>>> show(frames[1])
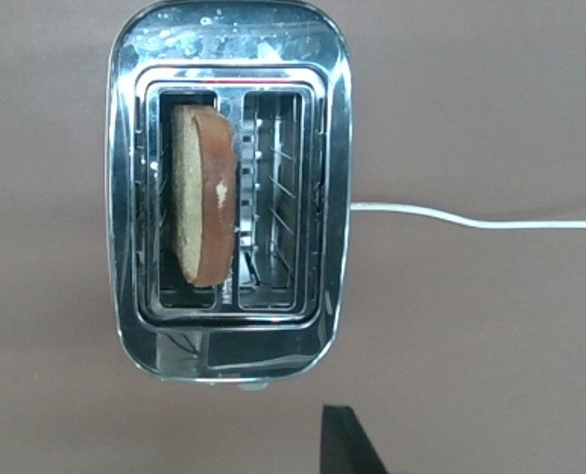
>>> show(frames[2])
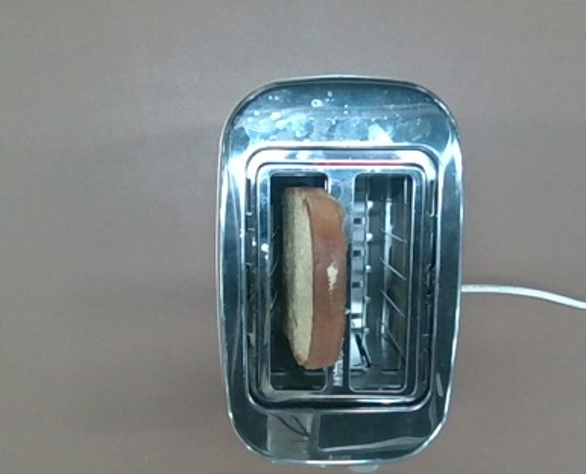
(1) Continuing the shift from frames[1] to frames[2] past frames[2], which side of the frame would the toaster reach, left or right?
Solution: right
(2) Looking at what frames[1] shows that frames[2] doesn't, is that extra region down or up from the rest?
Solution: down
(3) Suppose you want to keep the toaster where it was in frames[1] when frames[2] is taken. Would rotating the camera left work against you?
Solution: yes
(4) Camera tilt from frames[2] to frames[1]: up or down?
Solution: down
